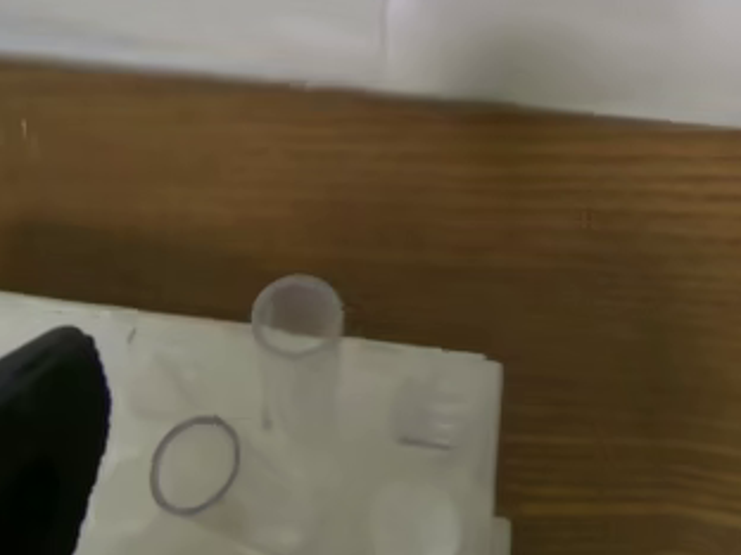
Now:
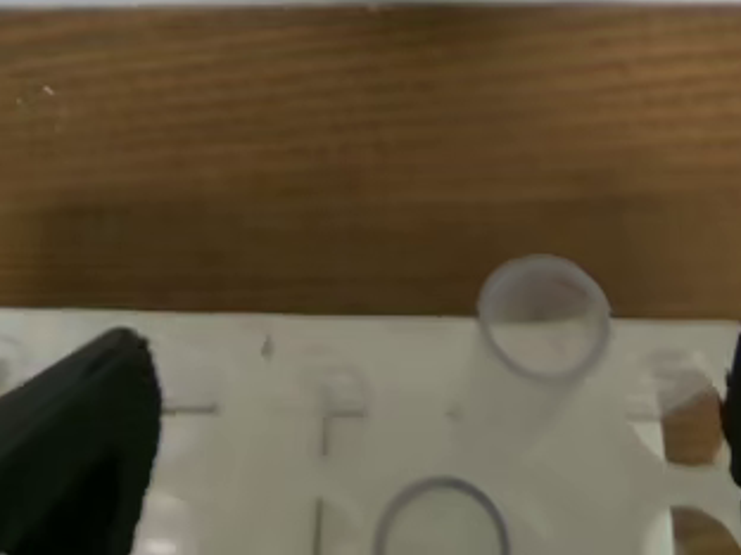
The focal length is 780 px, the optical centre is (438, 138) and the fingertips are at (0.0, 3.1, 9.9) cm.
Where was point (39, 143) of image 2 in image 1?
[11, 169]
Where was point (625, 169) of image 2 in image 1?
[501, 247]
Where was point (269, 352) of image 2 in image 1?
[132, 339]
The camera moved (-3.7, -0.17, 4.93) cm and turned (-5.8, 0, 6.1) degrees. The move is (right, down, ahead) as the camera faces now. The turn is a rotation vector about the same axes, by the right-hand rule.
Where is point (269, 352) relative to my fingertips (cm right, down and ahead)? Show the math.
Same point in image 1: (132, 339)
Lens distortion: small
With the camera's turn undone = (132, 339) rotated by (5.8, 0, -6.1) degrees = (157, 287)
Disparity in x = 157 − 269 = -112 px
Pixels from centre = 157 − 438 = -281 px
Depth = (focal length × move right − pixels from centre × move ahead) / disparity = (780 × (-3.7) − (-281) × 4.93) / (-112) = (-2886 − (-1385.33)) / (-112) = -1500.67 / (-112) = 13.4 cm
Right of the camera = (x − centre x) × depth / focal length = (269 − 438) × 13.4 / 780 = -2.9 cm
Down from the camera = (y − centre y) × depth / focal length = (352 − 138) × 13.4 / 780 = 3.7 cm
From the fingertips = (right, down, depth) − fingertips = (-2.9, 3.7, 13.4) − (0.0, 3.1, 9.9) = (-2.9, 0.6, 3.5) cm
Would the fingertips close on that exact spot? no
